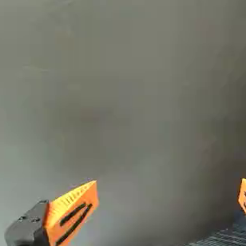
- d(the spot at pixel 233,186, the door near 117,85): 54.7 cm
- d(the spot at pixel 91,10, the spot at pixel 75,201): 21.7 cm
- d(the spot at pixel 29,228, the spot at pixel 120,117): 24.6 cm
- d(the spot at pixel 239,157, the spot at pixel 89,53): 45.8 cm
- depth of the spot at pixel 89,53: 28.3 cm
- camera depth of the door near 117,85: 31.4 cm
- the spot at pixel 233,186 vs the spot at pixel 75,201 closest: The spot at pixel 75,201
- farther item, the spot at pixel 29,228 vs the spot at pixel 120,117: The spot at pixel 120,117
